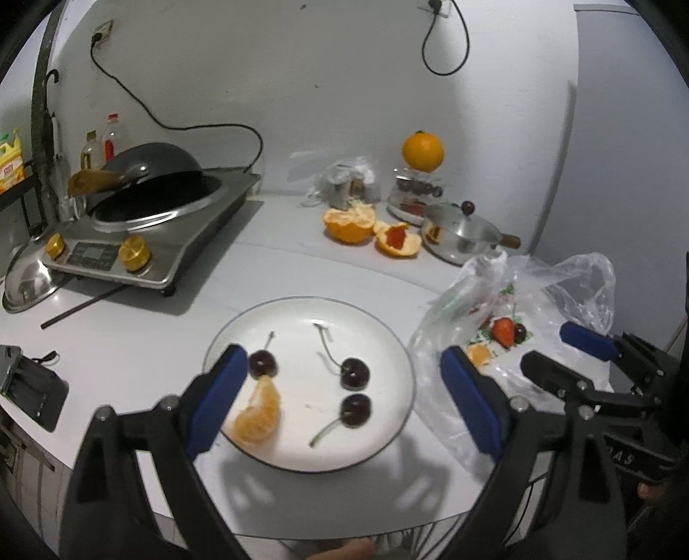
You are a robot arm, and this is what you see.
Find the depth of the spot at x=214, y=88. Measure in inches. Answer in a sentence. From the viewpoint of this photo, the spot at x=214, y=88 is 18.9 inches away.
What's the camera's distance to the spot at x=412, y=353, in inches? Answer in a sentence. From the viewpoint of this photo, the spot at x=412, y=353 is 9.5 inches away.
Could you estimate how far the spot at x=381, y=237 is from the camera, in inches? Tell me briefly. The scene depth at the spot at x=381, y=237 is 18.0 inches.
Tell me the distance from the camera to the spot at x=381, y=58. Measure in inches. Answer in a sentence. From the look of it, the spot at x=381, y=58 is 18.9 inches from the camera.
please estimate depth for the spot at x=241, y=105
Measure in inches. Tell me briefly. The spot at x=241, y=105 sits 20.5 inches from the camera.
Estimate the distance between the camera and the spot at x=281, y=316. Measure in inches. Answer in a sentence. The spot at x=281, y=316 has a depth from the camera of 10.7 inches.
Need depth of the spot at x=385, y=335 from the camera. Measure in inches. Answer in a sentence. The distance from the camera to the spot at x=385, y=335 is 10.0 inches.
